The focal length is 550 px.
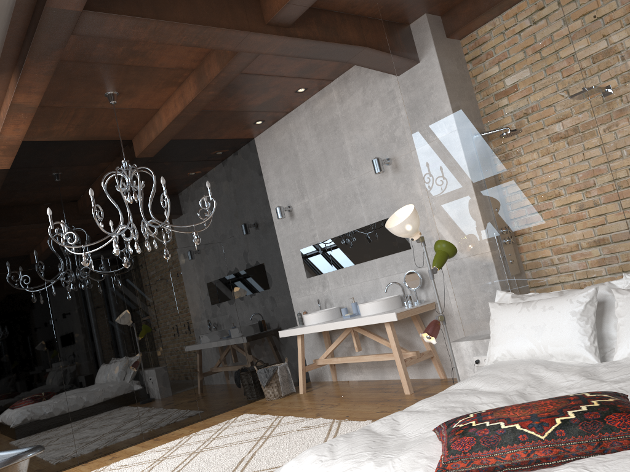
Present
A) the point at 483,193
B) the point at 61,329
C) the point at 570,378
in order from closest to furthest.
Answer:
the point at 570,378
the point at 483,193
the point at 61,329

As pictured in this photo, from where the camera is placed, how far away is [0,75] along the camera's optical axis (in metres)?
4.00

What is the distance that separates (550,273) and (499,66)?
148 centimetres

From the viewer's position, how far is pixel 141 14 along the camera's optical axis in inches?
138

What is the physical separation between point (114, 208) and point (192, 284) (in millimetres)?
1256

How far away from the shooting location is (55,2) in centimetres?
314

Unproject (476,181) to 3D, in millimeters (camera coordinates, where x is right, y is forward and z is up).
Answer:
(1206, 4076, 407)

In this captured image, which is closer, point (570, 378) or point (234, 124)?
point (570, 378)

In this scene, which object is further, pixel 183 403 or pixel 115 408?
pixel 183 403

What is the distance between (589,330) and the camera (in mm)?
2976

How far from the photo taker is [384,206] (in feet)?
18.8

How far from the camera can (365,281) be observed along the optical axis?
609 centimetres

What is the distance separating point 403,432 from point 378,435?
0.38 ft

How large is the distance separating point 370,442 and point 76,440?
4.10 meters

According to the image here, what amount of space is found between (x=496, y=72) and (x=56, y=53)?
302 cm

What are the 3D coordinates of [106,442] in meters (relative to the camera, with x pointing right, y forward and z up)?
(-2.12, 5.55, -2.10)

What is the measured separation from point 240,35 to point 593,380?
126 inches

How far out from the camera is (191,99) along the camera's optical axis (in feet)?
16.9

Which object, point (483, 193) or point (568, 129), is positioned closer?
point (568, 129)

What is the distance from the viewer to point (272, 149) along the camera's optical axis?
719 cm

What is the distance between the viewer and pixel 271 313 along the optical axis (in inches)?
277

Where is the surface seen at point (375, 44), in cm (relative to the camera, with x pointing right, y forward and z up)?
(53, 481, 169)

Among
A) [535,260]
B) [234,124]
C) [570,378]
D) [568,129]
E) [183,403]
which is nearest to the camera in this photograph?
[570,378]
